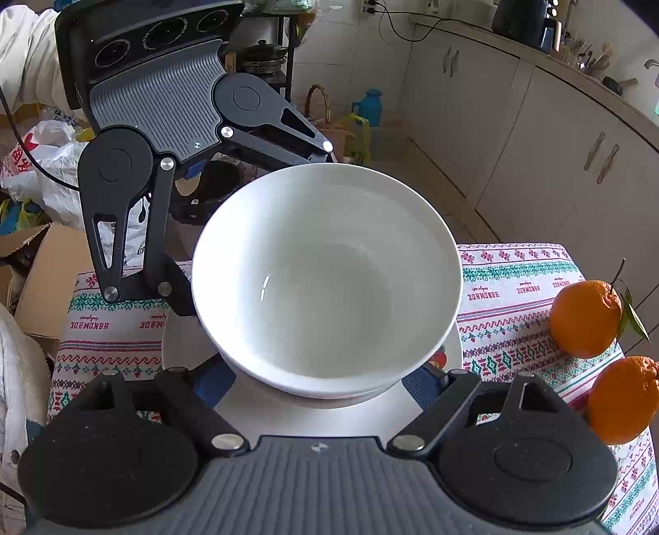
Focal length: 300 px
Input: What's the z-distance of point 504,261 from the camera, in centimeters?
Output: Approximately 30.5 cm
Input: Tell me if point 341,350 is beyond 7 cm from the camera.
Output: Yes
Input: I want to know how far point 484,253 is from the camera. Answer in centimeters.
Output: Approximately 31.0 cm
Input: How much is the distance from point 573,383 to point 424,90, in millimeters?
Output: Approximately 1600 mm
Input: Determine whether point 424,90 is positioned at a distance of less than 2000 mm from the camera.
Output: Yes
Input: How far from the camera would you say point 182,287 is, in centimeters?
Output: Approximately 14.4 cm
